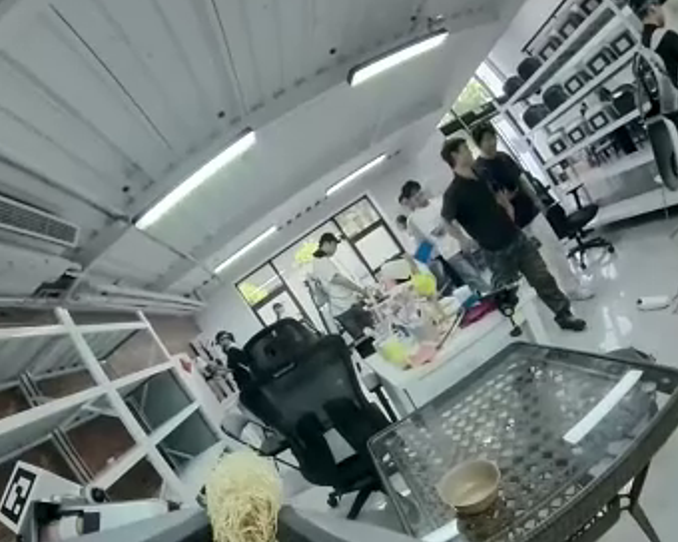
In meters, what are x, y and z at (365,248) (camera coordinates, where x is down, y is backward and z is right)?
(-0.387, -5.339, 0.453)

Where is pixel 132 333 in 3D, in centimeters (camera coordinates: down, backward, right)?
(43.5, -200.2, -162.8)

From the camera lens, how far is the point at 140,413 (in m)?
1.933

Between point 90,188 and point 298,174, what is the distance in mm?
2797

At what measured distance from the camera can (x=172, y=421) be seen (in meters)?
1.613

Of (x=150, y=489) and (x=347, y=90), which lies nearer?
(x=150, y=489)

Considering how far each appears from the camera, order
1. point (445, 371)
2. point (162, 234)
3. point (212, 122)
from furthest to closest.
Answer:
point (162, 234), point (212, 122), point (445, 371)

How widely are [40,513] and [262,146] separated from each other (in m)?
3.363

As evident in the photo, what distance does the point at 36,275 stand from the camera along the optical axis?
1.487 meters

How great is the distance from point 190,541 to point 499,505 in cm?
59.9

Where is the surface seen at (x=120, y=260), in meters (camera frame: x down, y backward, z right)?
(-0.238, -2.705, -2.253)

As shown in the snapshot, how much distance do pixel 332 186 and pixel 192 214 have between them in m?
2.487

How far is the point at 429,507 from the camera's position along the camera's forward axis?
0.504 meters

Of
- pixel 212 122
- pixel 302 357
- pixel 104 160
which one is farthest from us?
pixel 212 122

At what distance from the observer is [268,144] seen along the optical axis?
3.135 meters

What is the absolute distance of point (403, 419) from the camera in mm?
903

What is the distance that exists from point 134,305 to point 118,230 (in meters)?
1.189

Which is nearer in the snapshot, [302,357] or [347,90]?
[302,357]

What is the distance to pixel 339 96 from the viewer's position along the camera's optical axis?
3230 mm

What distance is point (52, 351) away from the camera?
1.212 meters

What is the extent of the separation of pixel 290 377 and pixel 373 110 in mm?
3854

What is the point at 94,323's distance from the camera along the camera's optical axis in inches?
89.28

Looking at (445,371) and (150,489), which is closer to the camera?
(445,371)
